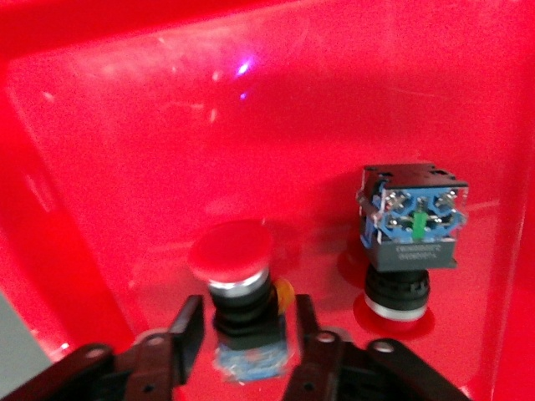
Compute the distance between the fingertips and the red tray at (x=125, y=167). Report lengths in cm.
My estimate: 9.8cm.
